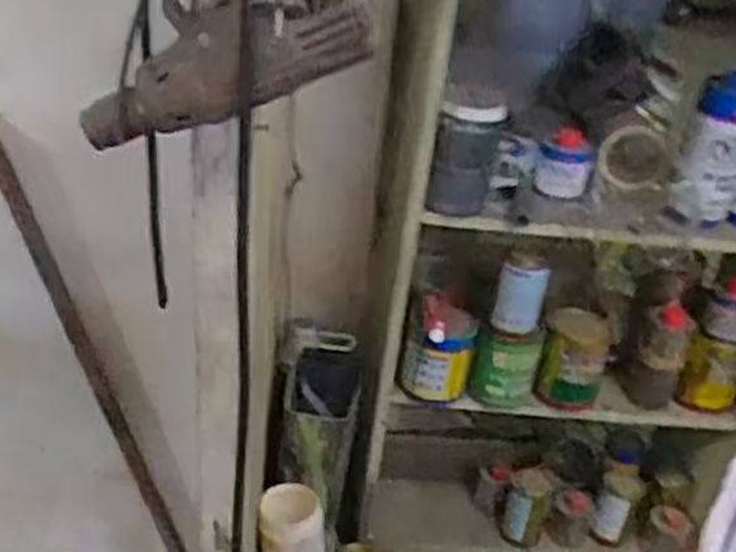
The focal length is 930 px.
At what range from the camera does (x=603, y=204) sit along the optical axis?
1.400 m

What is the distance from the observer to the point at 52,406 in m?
1.228

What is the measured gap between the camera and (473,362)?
1.515 metres

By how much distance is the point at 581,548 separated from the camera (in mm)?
1831

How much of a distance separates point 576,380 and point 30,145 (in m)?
0.965

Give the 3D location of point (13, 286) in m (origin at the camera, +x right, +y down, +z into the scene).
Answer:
(-0.440, 0.014, 1.135)

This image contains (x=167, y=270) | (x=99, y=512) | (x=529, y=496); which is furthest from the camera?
(x=529, y=496)

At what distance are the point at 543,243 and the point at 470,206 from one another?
16.3cm

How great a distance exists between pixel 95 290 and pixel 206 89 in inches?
21.36

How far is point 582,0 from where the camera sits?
5.231ft

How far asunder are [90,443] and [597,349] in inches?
32.65

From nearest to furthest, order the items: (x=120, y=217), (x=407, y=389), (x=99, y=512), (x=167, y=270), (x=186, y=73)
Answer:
(x=186, y=73) → (x=167, y=270) → (x=120, y=217) → (x=99, y=512) → (x=407, y=389)

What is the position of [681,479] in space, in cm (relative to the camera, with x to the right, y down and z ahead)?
(56.7, 37.3, 170.9)

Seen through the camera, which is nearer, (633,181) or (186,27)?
(186,27)

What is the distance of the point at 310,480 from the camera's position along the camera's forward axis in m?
1.487

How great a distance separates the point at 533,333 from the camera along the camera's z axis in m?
1.564

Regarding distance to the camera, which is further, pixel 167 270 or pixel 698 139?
pixel 698 139

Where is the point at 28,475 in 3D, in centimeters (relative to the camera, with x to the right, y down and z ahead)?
(-48.4, 28.5, 128.3)

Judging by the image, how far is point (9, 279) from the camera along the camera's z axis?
1.127 m

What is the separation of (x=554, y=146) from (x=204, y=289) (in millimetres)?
720

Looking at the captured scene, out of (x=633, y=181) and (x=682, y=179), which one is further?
(x=633, y=181)

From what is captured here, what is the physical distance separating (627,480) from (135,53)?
4.084ft

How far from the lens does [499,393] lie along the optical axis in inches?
62.22
